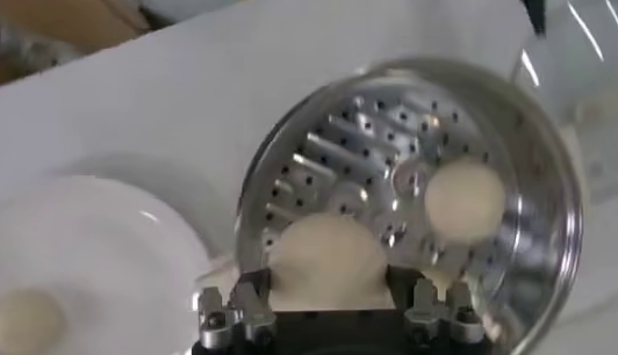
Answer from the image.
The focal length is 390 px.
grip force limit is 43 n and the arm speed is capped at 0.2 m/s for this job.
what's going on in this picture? a gripper is holding a pale, bun-like item over a shiny metal pan with holes in it, with a plate off to the left.
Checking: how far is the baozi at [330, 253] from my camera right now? ~22.6 centimeters
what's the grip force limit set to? the grip force limit is 43 n.
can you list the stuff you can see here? there's a metal steamer-like pan with holes, some pale round bun-like items, a white plate, a pale tabletop, something see-through at the right and the gripper's jaws.
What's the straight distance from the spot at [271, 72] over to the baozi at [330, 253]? ~31.6 centimeters
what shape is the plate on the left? it's round.
